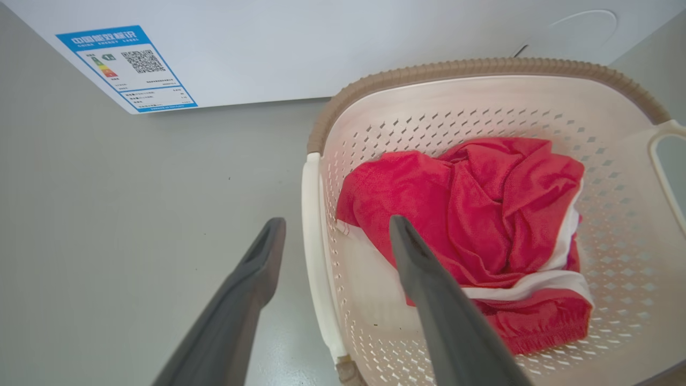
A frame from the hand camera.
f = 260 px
is pixel (495,295) closer than 10 centimeters to the camera
True or false?
False.

